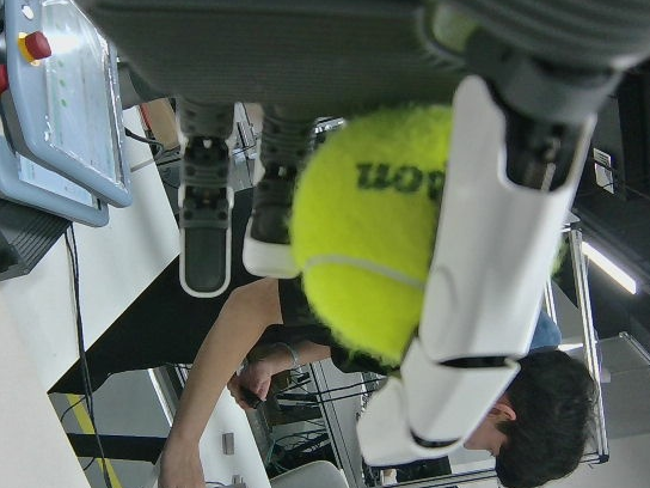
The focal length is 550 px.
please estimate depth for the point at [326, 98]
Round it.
0.10 meters.
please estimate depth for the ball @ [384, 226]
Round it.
0.10 meters.
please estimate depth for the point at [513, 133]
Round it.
0.08 meters.
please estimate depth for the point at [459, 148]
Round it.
0.08 meters.
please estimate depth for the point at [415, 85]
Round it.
0.10 meters.
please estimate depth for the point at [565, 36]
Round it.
0.06 meters.
